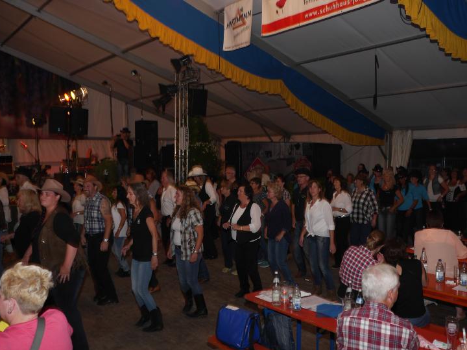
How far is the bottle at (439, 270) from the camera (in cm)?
394.0
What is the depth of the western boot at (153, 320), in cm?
488.9
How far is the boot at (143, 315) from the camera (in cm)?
493.0
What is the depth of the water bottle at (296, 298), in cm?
344.0
